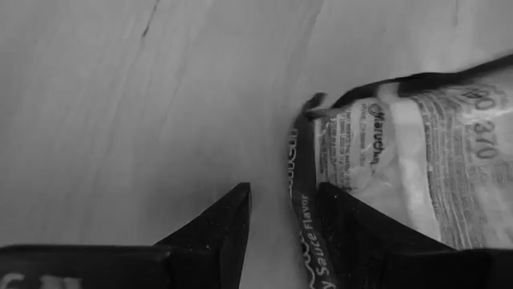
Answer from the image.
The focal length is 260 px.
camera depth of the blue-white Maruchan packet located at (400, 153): 9 cm
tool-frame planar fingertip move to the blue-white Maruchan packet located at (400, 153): 4 cm right; 2 cm up
